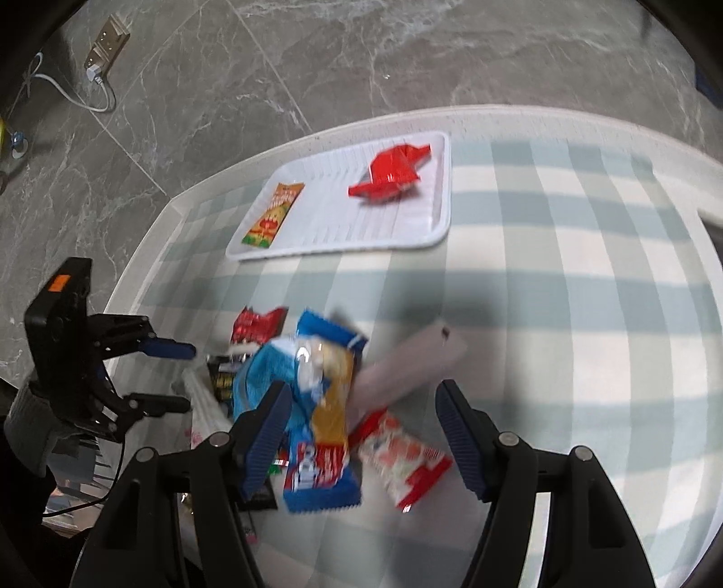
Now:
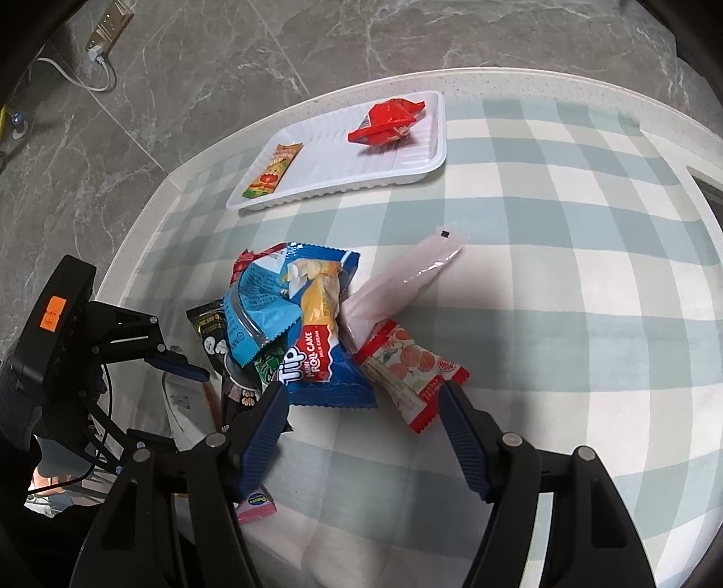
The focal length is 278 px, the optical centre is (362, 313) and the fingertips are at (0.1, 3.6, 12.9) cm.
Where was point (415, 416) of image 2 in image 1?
[401, 498]
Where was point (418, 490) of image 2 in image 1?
[401, 554]
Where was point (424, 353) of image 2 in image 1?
[411, 443]
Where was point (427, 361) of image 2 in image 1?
[414, 451]
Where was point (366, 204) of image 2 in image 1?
[365, 268]
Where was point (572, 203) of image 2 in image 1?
[577, 276]
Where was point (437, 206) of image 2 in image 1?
[437, 278]
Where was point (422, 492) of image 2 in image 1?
[405, 556]
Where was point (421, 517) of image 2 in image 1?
[403, 576]
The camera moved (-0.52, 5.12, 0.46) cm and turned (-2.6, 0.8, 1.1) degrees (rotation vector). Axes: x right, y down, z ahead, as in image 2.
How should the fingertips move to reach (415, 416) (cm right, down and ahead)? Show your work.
Same point in image 1: (401, 498)
Lens distortion: too large to triangulate
Depth: about 14.3 cm
Right of the camera: about 2.9 cm
Down from the camera: about 5.6 cm
Offset = (right, down, depth) - fingertips = (2.9, 5.6, 14.3) - (0.1, 3.6, 12.9) = (2.8, 2.0, 1.4) cm
Between the fingers? no
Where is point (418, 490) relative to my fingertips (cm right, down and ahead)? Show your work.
Same point in image 1: (401, 554)
Lens distortion: too large to triangulate
Depth: about 13.4 cm
Right of the camera: about 3.2 cm
Down from the camera: about 10.2 cm
Offset = (right, down, depth) - fingertips = (3.2, 10.2, 13.4) - (0.1, 3.6, 12.9) = (3.1, 6.6, 0.5) cm
Between the fingers? no
